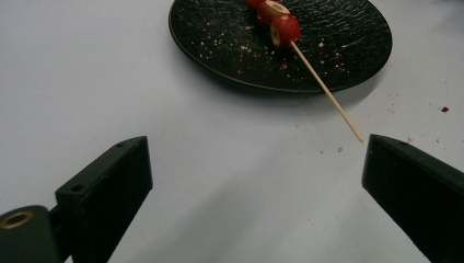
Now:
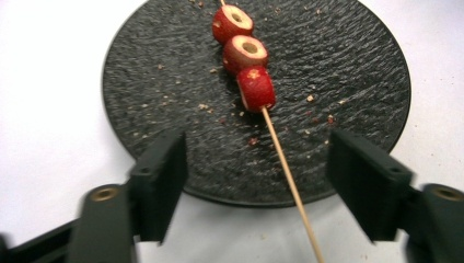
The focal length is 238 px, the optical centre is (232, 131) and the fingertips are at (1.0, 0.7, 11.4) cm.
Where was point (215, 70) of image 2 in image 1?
[248, 28]
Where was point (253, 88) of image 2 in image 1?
[285, 25]
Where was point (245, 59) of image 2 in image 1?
[276, 12]
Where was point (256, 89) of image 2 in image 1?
[287, 26]
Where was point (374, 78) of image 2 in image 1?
[365, 32]
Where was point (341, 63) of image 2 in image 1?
[341, 25]
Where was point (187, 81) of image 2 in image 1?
[229, 34]
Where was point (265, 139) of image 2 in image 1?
[292, 65]
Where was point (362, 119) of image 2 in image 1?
[360, 54]
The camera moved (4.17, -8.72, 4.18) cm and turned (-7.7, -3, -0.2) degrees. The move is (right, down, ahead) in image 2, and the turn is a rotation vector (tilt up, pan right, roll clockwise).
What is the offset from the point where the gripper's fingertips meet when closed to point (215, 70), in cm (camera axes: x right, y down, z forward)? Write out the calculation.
Same point in image 1: (248, 28)
Lens distortion: small
Without the rotation = (248, 28) rotated by (7.7, 3, 0.2) degrees = (263, -13)
Parallax in y = -13 - 70 = -83 px
Pixels from centre = -13 - 131 = -144 px
Depth = (focal length · move down - pixels from centre · move ahead) / parallax = (238 · (-8.72) - (-144) · 4.18) / (-83) = (-2075.36 - (-601.92)) / (-83) = -1473.44 / (-83) = 17.8 cm
Right of the camera = (x - centre x) · depth / focal length = (215 - 232) · 17.8 / 238 = -1.3 cm
Down from the camera = (y - centre y) · depth / focal length = (70 - 131) · 17.8 / 238 = -4.6 cm
Offset = (right, down, depth) - fingertips = (-1.3, -4.6, 17.8) - (1.0, 0.7, 11.4) = (-2.3, -5.3, 6.4) cm
If I closed now, would that point be between the fingertips? no
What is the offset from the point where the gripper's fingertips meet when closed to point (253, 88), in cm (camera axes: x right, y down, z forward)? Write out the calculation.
Same point in image 1: (285, 25)
Lens distortion: small
Without the rotation = (285, 25) rotated by (7.7, 3, 0.2) degrees = (303, -18)
Parallax in y = -18 - 88 = -106 px
Pixels from centre = -18 - 131 = -149 px
Depth = (focal length · move down - pixels from centre · move ahead) / parallax = (238 · (-8.72) - (-149) · 4.18) / (-106) = (-2075.36 - (-622.82)) / (-106) = -1452.54 / (-106) = 13.7 cm
Right of the camera = (x - centre x) · depth / focal length = (253 - 232) · 13.7 / 238 = 1.2 cm
Down from the camera = (y - centre y) · depth / focal length = (88 - 131) · 13.7 / 238 = -2.5 cm
Offset = (right, down, depth) - fingertips = (1.2, -2.5, 13.7) - (1.0, 0.7, 11.4) = (0.2, -3.2, 2.3) cm
If I closed now, would that point be between the fingertips? no
